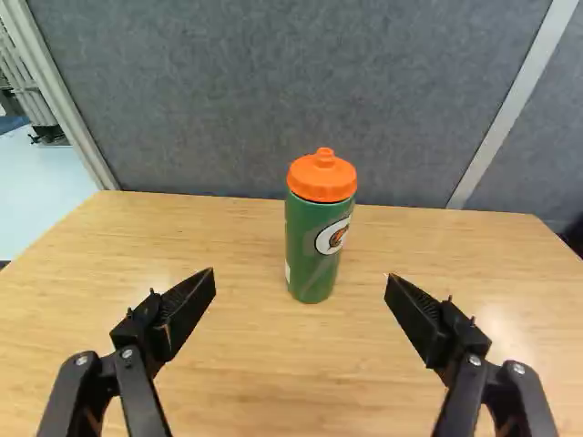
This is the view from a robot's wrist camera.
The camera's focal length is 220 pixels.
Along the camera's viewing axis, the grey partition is 40.3 centimeters out.
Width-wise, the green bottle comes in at 6.9 centimeters.
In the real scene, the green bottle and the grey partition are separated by 35.2 centimeters, point to point.
